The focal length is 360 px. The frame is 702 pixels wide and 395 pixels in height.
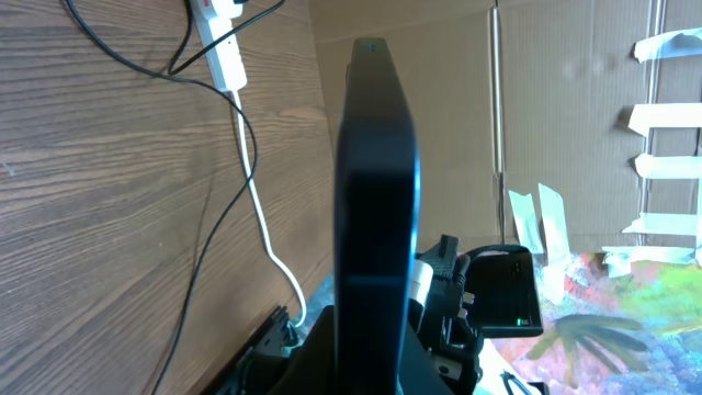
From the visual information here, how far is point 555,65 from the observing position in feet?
2.612

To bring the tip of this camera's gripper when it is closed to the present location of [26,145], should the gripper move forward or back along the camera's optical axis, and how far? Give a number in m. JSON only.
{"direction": "forward", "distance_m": 0.226}

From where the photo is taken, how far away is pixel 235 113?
60.7 centimetres

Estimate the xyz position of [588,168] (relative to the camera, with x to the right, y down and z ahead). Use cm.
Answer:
(56.0, -7.0, 83.7)

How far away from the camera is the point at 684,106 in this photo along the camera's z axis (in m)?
0.750

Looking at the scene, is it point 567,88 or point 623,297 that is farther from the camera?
point 623,297

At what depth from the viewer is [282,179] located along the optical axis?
74.2 centimetres

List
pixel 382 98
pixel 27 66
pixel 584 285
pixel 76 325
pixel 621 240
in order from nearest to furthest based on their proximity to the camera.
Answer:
1. pixel 382 98
2. pixel 27 66
3. pixel 76 325
4. pixel 621 240
5. pixel 584 285

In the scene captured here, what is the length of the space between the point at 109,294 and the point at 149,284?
2.04 inches

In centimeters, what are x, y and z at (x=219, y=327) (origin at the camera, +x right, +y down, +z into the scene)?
(-20.3, 19.9, 54.5)

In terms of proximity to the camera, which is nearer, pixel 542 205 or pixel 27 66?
pixel 27 66

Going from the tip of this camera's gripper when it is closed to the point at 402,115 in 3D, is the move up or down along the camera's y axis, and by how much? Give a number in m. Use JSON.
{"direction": "up", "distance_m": 0.047}

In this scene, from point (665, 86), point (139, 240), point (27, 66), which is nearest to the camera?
point (27, 66)

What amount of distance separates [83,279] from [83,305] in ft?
0.088

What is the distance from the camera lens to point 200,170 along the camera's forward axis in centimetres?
52.3

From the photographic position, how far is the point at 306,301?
32.16 inches

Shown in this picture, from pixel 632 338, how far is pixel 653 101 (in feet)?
1.982

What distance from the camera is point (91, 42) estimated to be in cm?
38.2

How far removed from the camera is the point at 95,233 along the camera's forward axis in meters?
0.375

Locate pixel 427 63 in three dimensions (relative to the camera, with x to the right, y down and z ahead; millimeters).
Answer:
(185, -331, 871)

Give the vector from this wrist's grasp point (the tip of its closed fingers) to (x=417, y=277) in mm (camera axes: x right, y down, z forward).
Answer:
(34, 6, 84)

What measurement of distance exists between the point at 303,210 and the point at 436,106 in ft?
1.374

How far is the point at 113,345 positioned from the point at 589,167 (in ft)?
3.170

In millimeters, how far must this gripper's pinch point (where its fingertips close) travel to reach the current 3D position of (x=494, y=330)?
212

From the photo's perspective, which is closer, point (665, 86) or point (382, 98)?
point (382, 98)

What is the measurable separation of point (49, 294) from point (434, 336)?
35.8cm

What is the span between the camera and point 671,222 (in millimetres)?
819
